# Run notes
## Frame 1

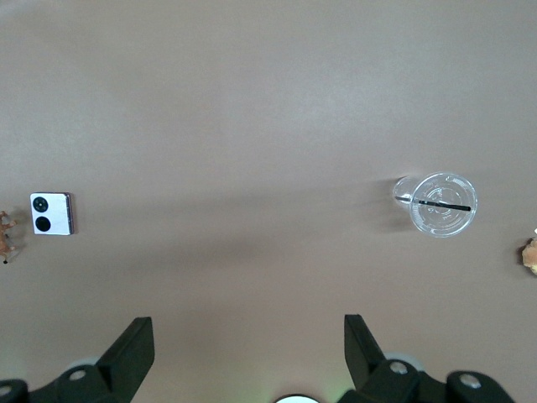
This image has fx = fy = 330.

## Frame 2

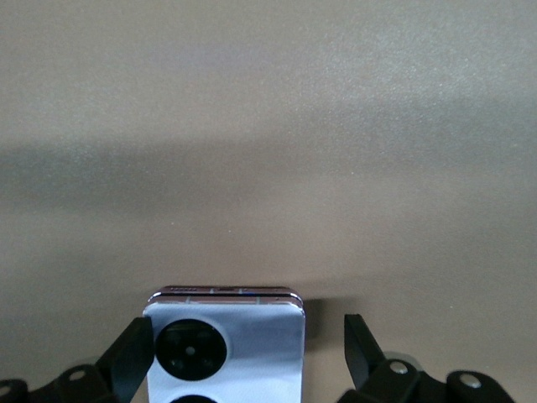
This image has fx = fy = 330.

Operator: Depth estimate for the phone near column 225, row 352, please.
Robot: 14.7 centimeters, roughly.
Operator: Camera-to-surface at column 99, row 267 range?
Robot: About 15.7 centimeters.
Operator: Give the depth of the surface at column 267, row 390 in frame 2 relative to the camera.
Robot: Its depth is about 15.5 centimeters.
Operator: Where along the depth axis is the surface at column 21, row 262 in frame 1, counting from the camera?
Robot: The surface at column 21, row 262 in frame 1 sits about 69.2 centimeters away.
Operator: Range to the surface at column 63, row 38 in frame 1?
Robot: It's roughly 60.4 centimeters from the lens.
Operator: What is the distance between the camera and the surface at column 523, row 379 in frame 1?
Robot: It's roughly 67.0 centimeters from the lens.
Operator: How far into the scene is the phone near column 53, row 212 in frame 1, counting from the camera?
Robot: It's 65.3 centimeters away.
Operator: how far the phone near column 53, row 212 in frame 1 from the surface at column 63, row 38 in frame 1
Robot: Close to 33.7 centimeters.
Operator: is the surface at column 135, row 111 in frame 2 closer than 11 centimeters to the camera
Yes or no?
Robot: no
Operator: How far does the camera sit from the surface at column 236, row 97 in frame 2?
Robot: Looks like 14.1 centimeters.
